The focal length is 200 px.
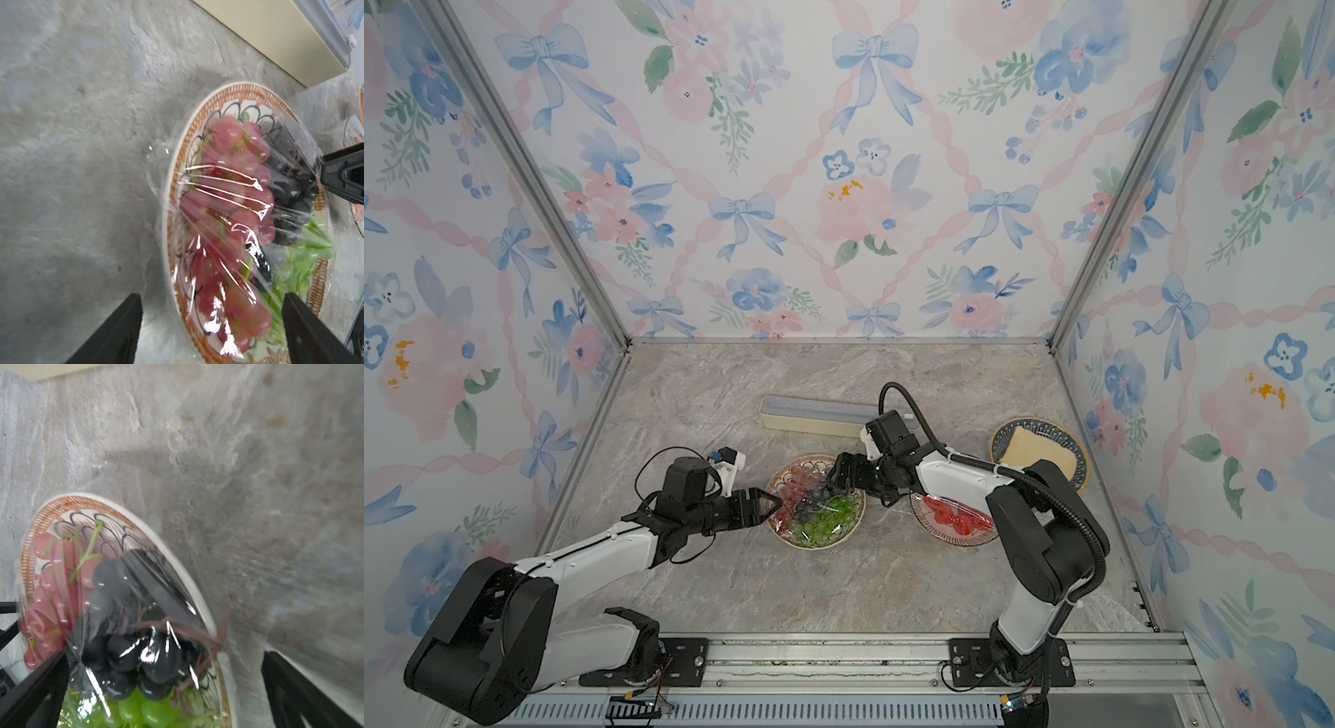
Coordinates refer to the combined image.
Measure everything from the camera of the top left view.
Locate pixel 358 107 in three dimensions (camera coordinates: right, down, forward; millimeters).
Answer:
(363, -143, 367)

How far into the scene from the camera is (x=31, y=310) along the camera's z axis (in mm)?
98

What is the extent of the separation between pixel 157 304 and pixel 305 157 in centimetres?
15.0

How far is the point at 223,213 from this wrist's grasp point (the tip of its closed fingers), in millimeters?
39

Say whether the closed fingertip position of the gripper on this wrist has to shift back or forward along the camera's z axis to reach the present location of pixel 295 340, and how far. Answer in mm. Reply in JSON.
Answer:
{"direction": "back", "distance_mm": 19}

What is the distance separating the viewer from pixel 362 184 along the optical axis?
0.131 m

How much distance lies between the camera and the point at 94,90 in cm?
12.3

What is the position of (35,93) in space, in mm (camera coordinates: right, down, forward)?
(-67, -39, 108)

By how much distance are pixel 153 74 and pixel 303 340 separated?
0.158 meters

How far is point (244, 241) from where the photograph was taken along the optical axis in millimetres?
104

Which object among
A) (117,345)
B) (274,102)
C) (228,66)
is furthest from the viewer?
(228,66)

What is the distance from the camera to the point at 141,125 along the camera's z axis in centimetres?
13.5

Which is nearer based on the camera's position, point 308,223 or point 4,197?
point 4,197

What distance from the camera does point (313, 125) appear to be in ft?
0.978

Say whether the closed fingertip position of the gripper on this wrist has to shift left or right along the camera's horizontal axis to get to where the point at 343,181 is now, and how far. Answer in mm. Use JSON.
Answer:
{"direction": "right", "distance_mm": 104}

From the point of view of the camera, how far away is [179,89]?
15.5 centimetres

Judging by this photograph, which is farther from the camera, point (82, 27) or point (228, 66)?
point (228, 66)

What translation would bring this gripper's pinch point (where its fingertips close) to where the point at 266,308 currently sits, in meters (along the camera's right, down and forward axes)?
(0.032, 0.015, 0.014)

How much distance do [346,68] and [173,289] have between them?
13.39 inches

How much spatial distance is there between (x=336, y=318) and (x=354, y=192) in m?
0.259

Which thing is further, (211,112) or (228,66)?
(228,66)

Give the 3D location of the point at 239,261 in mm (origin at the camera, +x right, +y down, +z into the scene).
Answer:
(30, 38, 101)

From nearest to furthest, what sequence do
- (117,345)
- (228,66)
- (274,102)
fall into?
(117,345)
(274,102)
(228,66)

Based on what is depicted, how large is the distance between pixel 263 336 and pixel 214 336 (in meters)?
0.037

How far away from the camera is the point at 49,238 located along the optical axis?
0.343 feet

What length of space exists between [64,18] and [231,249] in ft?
0.466

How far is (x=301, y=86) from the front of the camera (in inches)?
11.36
